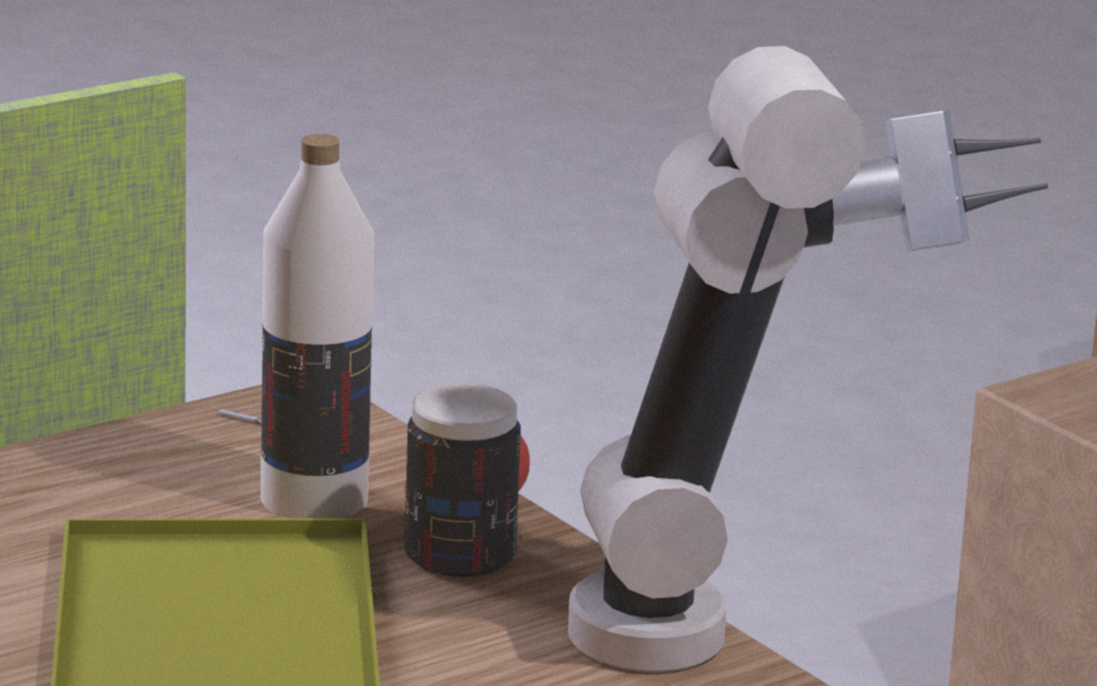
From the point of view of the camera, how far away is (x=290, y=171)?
5667 mm

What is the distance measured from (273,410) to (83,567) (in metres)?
0.203

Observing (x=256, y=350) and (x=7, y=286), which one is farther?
(x=256, y=350)

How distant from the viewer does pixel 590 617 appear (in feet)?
8.900

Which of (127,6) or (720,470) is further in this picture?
(127,6)

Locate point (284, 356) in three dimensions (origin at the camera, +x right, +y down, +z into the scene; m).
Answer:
(-0.210, 0.011, 2.879)

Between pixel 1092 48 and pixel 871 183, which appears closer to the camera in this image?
pixel 871 183

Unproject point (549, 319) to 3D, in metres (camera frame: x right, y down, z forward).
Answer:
(0.002, -0.034, 5.145)

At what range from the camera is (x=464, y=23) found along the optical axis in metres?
6.411

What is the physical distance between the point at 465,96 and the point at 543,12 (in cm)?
50.2

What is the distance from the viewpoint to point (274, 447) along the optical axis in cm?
291.6

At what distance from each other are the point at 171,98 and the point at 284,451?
53.8 cm

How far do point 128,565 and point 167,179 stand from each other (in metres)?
0.617

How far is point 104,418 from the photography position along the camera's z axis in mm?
3404

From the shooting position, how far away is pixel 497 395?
284.4 cm

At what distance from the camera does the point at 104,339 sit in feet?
11.068

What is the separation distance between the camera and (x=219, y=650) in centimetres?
270.7

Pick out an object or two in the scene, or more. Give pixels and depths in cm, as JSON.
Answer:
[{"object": "jar", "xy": [462, 479], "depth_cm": 280.5}]
